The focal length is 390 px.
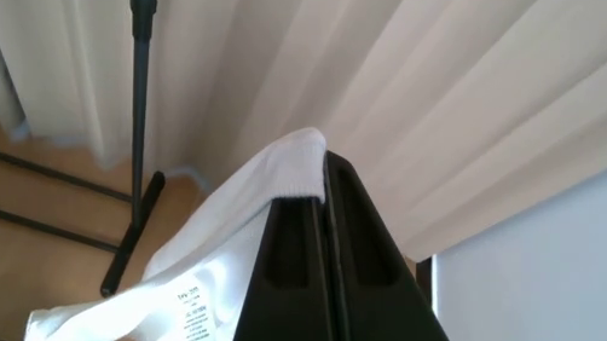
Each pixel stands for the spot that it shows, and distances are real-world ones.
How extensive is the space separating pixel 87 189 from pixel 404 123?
0.938 m

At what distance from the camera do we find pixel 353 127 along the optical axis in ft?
3.141

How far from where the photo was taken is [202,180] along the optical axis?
1315 millimetres

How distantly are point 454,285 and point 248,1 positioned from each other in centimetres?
105.0

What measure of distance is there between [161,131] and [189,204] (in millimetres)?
288

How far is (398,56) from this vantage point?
759 mm

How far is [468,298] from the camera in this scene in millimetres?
1192

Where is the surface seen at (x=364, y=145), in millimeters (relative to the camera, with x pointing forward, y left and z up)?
(1015, -157, 63)

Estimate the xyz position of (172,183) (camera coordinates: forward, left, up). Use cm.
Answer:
(127.7, 43.0, -4.2)

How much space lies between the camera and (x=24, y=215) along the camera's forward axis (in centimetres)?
106.2

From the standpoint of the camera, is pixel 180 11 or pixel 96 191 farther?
pixel 96 191

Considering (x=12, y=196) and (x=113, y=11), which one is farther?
(x=12, y=196)

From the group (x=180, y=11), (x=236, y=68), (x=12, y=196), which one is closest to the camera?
(x=180, y=11)

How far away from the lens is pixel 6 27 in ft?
2.722

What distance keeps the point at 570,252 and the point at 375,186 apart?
490 mm

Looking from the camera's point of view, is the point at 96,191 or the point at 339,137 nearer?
the point at 339,137

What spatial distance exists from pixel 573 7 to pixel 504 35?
0.099 meters

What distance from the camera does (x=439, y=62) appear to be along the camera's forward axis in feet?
2.486

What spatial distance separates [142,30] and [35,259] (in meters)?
0.820

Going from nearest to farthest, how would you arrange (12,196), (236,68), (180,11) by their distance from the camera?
(180,11), (236,68), (12,196)

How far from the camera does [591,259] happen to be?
2.906 ft

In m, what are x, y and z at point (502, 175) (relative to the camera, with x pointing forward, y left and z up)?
(1.029, -0.513, -0.014)

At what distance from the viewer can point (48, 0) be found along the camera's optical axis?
820mm
